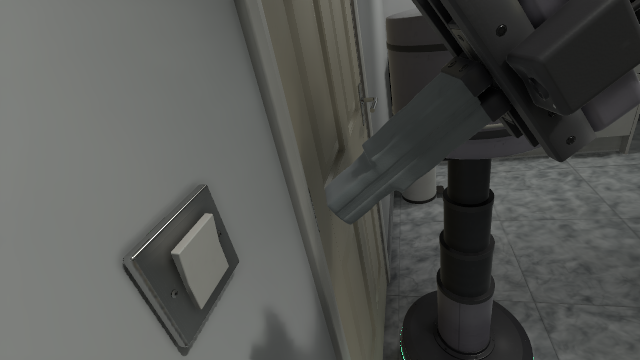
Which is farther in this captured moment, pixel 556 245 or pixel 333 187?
pixel 556 245

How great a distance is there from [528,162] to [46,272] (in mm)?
2864

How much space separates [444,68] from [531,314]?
1620 mm

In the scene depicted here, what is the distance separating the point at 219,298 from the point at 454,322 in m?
0.923

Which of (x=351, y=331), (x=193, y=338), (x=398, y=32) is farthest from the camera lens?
(x=351, y=331)

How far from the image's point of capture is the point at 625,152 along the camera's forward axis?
7.400 ft

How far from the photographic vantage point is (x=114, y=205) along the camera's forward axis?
0.184m

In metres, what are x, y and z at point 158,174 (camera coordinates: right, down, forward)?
(-0.112, -0.004, 0.216)

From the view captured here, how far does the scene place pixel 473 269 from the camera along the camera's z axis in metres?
0.851

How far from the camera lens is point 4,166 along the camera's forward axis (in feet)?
0.444

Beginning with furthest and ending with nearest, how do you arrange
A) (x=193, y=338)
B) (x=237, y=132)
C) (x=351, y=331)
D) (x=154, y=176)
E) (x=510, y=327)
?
(x=510, y=327)
(x=351, y=331)
(x=237, y=132)
(x=193, y=338)
(x=154, y=176)

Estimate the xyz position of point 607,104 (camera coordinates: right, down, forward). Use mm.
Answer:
(137, -36, 150)

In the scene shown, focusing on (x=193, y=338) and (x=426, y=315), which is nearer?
(x=193, y=338)

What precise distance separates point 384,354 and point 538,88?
1468mm

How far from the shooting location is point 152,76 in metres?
0.216

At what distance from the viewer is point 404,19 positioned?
0.555 m

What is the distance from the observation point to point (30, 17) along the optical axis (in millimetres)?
148

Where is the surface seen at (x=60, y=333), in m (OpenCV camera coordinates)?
(-0.126, 0.075, 0.152)

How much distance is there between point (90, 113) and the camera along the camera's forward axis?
0.173 m

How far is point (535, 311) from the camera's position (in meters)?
1.385

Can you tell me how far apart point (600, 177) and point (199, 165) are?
269.6 centimetres

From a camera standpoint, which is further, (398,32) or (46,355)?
(398,32)

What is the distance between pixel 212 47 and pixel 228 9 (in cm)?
5.9
